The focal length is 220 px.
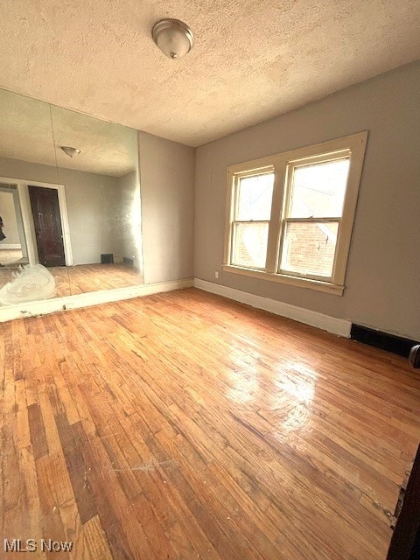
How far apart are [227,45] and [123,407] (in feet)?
9.52

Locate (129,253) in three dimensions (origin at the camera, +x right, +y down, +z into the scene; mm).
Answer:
(-1378, -459, 3799)

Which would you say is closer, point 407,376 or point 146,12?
point 146,12

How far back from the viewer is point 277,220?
10.1 ft

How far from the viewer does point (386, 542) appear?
2.76 feet

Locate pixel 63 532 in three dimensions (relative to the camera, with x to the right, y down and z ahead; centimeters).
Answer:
(-57, 97, 85)

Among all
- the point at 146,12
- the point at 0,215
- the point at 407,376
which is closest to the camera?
the point at 146,12

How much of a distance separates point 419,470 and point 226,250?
352cm

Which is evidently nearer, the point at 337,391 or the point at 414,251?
the point at 337,391

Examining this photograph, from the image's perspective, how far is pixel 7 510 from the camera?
3.02 feet

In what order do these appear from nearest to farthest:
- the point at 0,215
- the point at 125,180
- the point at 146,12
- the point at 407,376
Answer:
1. the point at 146,12
2. the point at 407,376
3. the point at 0,215
4. the point at 125,180

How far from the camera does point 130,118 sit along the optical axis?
3064 mm

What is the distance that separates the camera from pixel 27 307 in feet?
9.64

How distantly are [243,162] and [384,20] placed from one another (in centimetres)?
196

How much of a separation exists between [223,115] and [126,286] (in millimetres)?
2942

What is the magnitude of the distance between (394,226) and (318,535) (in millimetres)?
2435

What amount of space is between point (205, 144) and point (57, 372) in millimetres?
4042

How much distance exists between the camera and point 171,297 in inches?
156

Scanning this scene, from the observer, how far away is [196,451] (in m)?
1.19

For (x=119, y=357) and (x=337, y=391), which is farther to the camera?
(x=119, y=357)

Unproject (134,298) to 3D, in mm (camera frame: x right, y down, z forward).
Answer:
(-1311, 326, 3824)

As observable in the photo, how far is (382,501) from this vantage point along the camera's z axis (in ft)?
3.22

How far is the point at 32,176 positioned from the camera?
2.87 meters
